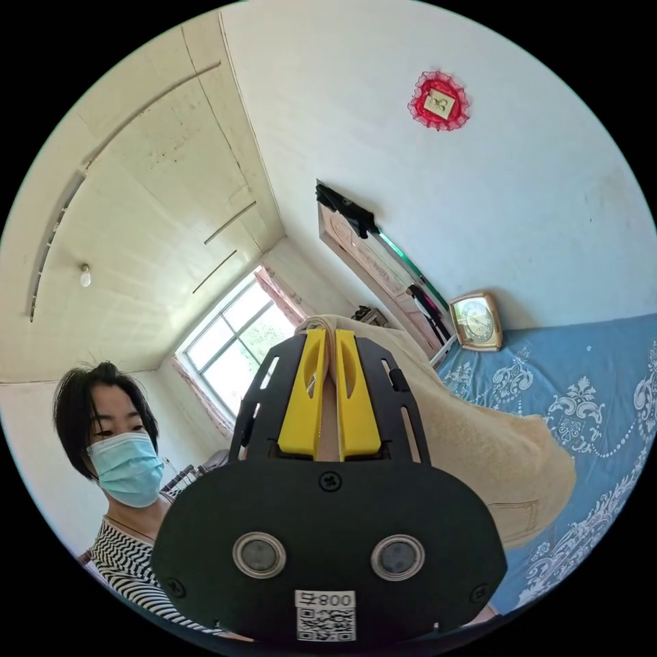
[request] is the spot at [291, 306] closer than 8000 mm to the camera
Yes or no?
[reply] yes
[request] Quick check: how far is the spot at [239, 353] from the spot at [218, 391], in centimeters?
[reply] Approximately 98.1 cm.
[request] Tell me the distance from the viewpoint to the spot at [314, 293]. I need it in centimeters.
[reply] It's roughly 342.0 cm from the lens.
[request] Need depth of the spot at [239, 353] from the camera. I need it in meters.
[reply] Roughly 3.652 m from the viewpoint.
